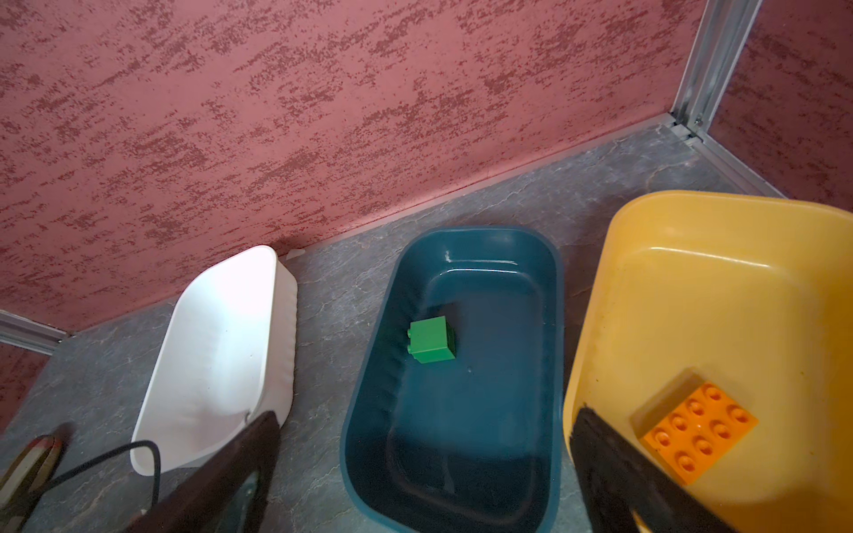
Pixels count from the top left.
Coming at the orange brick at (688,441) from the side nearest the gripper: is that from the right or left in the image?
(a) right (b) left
(b) left

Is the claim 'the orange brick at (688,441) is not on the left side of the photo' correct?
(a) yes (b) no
(a) yes

